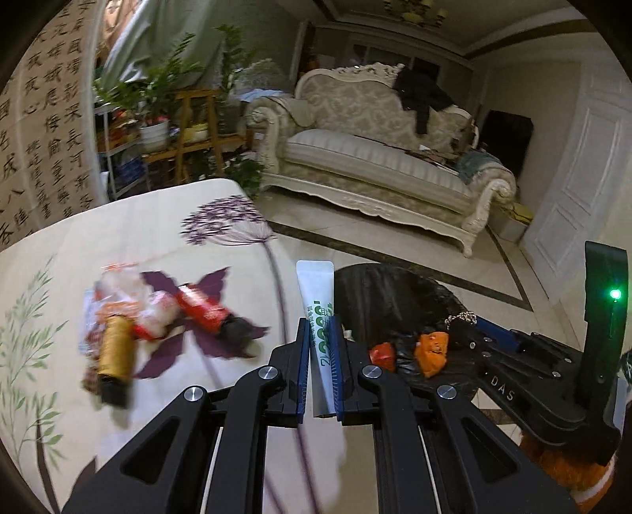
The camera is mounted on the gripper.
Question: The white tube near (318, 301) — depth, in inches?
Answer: 5.3

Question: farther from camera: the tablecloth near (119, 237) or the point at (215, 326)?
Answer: tablecloth near (119, 237)

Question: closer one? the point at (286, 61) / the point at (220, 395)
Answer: point at (220, 395)

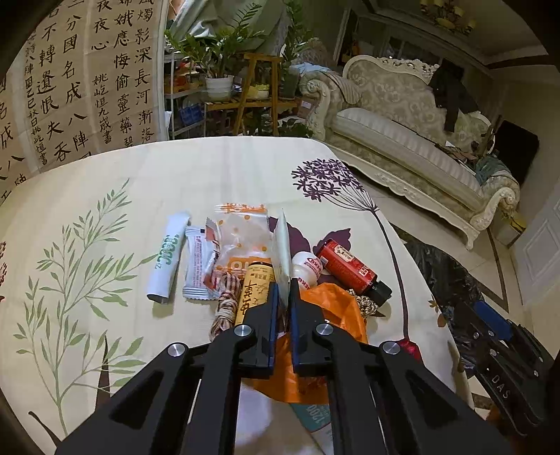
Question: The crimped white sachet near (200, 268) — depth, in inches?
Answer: 6.1

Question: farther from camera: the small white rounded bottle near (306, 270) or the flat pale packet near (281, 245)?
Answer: small white rounded bottle

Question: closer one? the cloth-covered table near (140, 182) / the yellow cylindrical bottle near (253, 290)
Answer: yellow cylindrical bottle

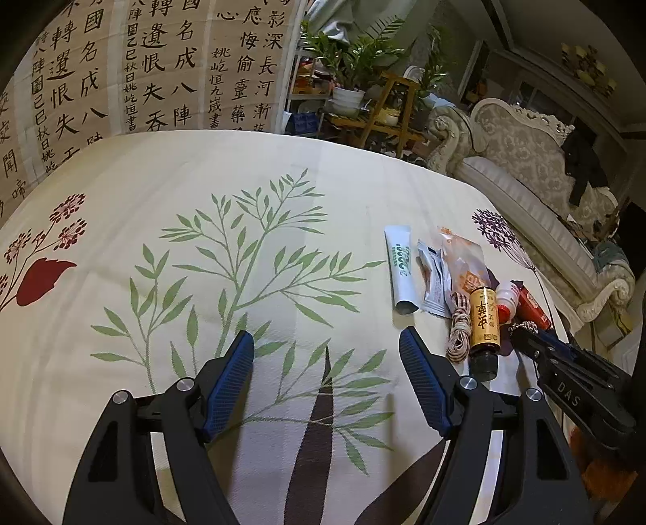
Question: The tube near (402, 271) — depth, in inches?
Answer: 6.9

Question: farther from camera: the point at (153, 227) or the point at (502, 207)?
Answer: point at (502, 207)

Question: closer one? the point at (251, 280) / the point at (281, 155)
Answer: point at (251, 280)

